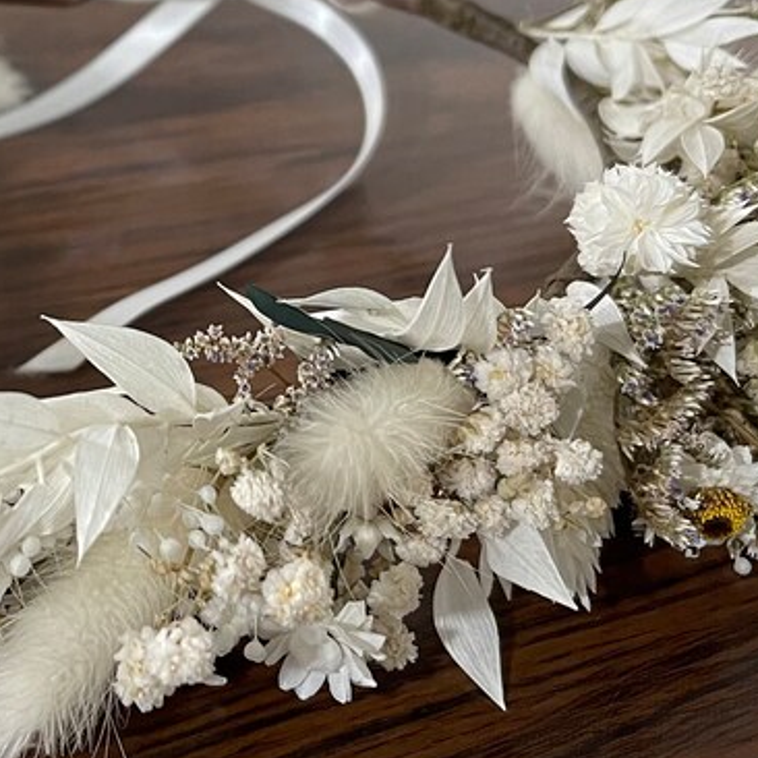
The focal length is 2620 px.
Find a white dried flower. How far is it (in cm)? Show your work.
Location: (371, 438)
Endpoints: (290, 489), (460, 382)
Span in the image = sqrt((460 - 290)**2 + (489 - 382)**2) = 201 px
True span ~ 2.7 cm
Depth = focal length * true span / span in the image = 2620 * 2.7 / 201 = 35.2 cm
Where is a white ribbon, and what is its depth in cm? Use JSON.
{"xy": [125, 59], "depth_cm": 54.3}
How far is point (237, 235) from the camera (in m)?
0.48
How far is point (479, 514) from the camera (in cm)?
36.0
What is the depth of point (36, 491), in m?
0.35
